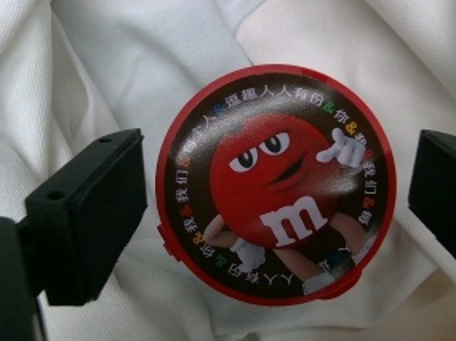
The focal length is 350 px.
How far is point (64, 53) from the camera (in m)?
0.162
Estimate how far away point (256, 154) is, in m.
0.090
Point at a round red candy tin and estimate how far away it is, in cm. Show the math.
Pixel: (276, 167)
Edge pixels: (276, 66), (276, 304)
Size in the image = 304 − 66 = 238 px
Real size ≈ 6.3 cm
Distance from the camera = focal length × real size ÷ size in the image = 350 × 6.3 ÷ 238 = 9.3 cm
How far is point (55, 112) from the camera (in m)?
0.146
